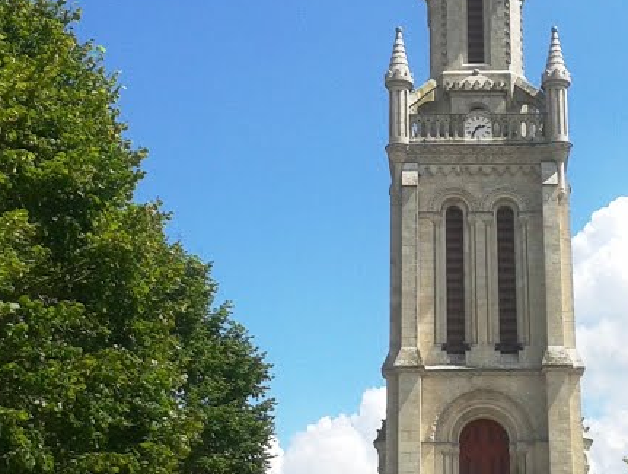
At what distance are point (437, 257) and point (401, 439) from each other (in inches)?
239

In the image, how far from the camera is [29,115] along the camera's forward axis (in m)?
21.7

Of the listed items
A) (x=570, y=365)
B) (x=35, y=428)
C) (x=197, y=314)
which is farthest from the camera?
(x=570, y=365)

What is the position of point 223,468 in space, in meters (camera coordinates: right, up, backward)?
(-2.26, -5.90, -32.95)

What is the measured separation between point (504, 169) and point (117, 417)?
23.0 meters

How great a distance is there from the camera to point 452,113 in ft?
140

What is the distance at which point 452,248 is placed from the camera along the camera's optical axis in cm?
4154

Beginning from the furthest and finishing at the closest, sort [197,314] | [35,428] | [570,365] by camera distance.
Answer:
[570,365], [197,314], [35,428]

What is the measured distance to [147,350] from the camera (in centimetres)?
2393

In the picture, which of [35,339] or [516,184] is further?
[516,184]

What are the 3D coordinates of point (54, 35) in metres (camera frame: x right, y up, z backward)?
(-5.00, 3.92, -24.97)

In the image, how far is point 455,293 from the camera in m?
41.1

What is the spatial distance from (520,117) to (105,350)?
2363 centimetres

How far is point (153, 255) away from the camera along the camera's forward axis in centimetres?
2474

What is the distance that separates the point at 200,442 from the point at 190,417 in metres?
6.73

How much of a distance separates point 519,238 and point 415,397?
6335 millimetres

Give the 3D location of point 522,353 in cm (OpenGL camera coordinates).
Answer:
(670, -376, -4015)

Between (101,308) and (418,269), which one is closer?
(101,308)

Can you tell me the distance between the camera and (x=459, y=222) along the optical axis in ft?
137

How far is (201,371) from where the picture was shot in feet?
105

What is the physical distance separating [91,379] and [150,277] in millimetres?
3014

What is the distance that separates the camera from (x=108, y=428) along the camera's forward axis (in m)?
22.0

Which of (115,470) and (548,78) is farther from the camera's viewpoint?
(548,78)
